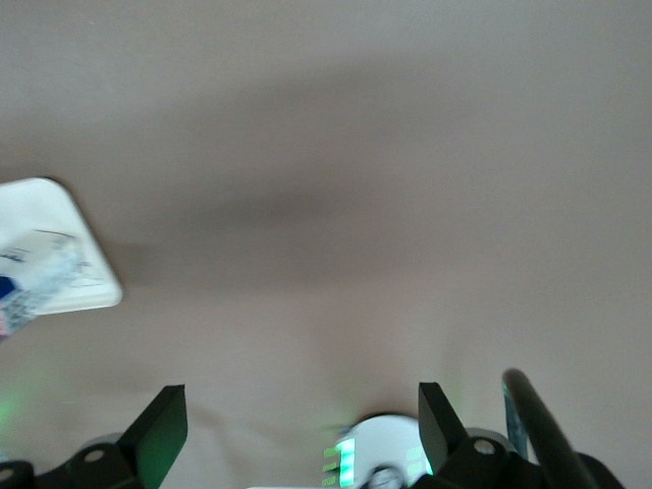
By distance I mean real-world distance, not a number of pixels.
Now find how far the spot at pixel [466, 76] is from the spot at pixel [550, 247].
Straight line: 23.9 cm.

Range to the spot at pixel [466, 76]?
About 41.4 cm.

Less than 60 cm between the lens and the spot at pixel [575, 47]? Answer yes or no.
yes

please estimate depth for the spot at pixel [547, 153]
Roughly 44.0 cm from the viewpoint.

